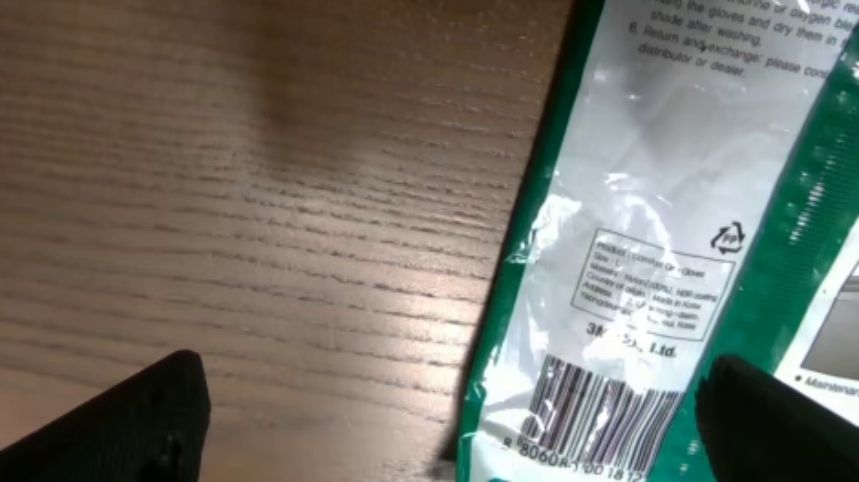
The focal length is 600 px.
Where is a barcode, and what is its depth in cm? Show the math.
Position in the image: (598, 422)
Edges: (533, 401), (663, 438)
Size in pixels = sqrt((663 - 533)**2 + (438 - 401)**2) = 135 px
True size ~ 3.5 cm
Distance = focal length * true size / size in pixels = 600 * 3.5 / 135 = 15.6 cm
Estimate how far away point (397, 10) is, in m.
0.131
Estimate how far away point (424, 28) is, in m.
0.132
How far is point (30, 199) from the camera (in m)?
0.143
